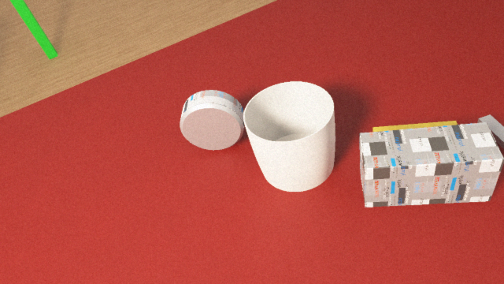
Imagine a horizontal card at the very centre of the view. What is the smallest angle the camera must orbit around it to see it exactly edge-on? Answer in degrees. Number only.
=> 44
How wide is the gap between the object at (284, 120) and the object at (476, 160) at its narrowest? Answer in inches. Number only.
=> 1
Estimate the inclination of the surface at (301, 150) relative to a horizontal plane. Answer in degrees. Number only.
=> 89
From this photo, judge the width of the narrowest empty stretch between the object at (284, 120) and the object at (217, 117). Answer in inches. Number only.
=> 1
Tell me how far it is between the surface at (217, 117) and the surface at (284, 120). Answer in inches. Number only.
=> 3
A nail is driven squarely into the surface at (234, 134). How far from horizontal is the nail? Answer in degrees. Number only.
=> 0
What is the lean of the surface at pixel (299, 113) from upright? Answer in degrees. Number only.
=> 3
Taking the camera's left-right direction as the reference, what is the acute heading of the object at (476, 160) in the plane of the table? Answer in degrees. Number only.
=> 5
